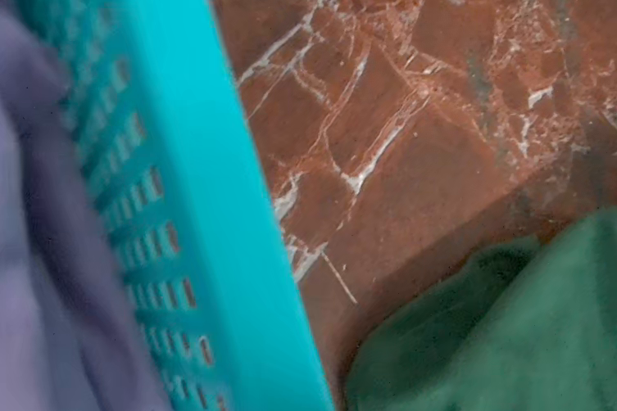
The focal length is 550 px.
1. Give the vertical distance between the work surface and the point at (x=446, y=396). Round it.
4 cm.
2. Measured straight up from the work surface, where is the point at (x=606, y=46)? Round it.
0 cm.
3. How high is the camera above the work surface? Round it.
20 cm.
